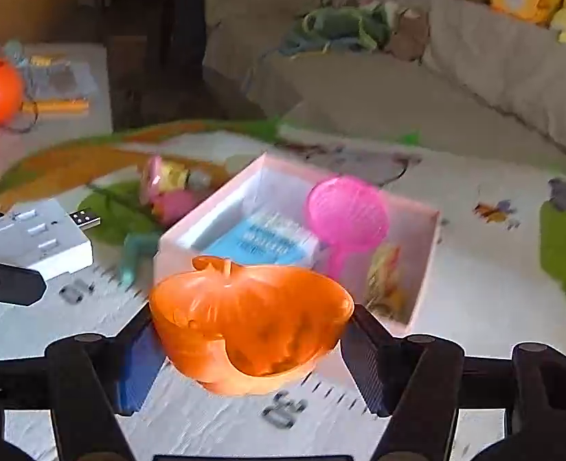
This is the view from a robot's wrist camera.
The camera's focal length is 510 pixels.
Q1. Range to the blue pack seen at <259, 240>? No need to be exact.
A1. 44cm

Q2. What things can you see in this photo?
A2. An orange bowl-like object, black gripper fingers, a pale box with a few items in it, some toys, a printed mat and a sofa are in view.

Q3. Not the pixel distance, the real one: how far is the spot at pixel <504, 20> from the blue pack seen at <259, 240>? No need to be exact.
A3. 136cm

Q4. What's the camera's distance to the spot at pixel <335, 385>? No need to be exact.
A4. 37cm

Q5. How far away does the spot at pixel <300, 338> sit from the point where this was shot? No need to be exact.
A5. 12cm

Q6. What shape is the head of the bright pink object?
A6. Its head is round.

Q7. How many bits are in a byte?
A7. Eight bits

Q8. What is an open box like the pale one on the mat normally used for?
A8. It is normally used for holding and storing small items.

